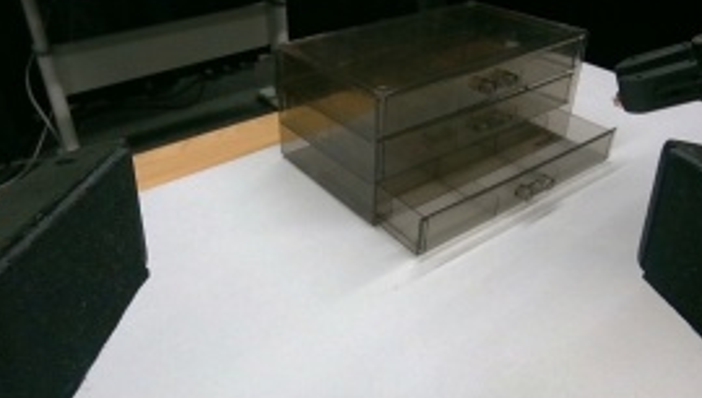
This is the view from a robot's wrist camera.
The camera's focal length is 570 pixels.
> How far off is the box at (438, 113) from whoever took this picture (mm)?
411 millimetres.
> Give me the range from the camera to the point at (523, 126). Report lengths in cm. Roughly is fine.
48 centimetres.
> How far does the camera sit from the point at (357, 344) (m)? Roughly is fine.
0.33 metres.
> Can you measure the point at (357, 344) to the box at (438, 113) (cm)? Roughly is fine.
18 centimetres.
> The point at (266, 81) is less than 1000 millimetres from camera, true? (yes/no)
No.
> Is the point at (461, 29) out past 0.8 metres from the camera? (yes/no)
No.
